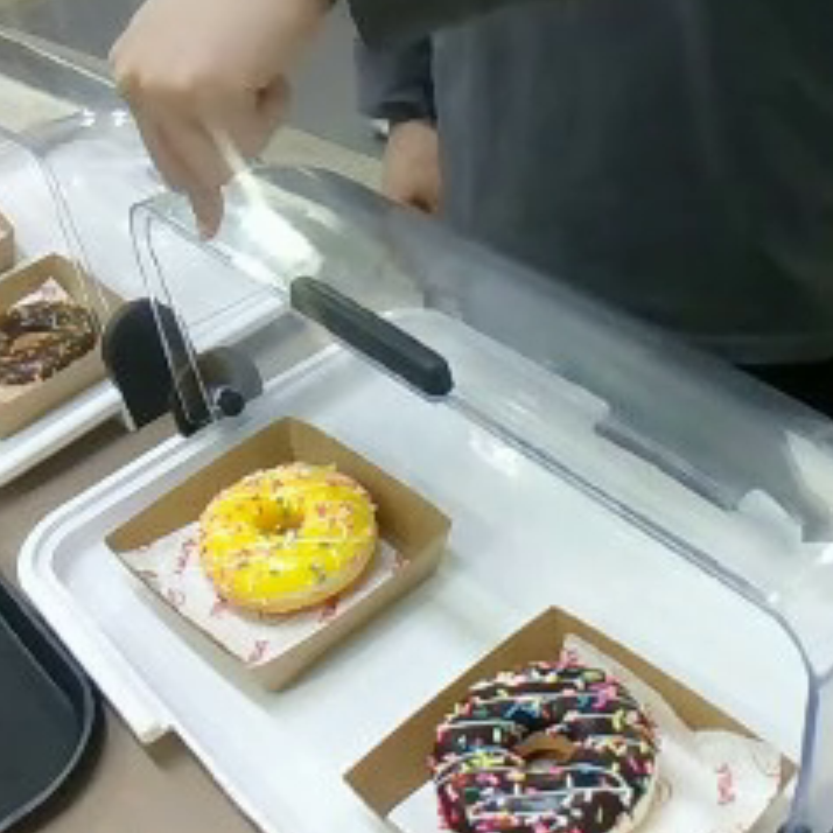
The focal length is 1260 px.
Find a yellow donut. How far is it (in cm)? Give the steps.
Position in the image: (285, 533)
Edge pixels: (201, 540), (376, 540)
Size in the image = 376 − 201 = 175 px
True size ≈ 9.2 cm
Distance from the camera = focal length × true size ÷ size in the image = 1260 × 9.2 ÷ 175 = 66.2 cm
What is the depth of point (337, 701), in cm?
58.4
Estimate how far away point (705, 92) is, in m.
0.648
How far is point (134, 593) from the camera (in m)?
0.651
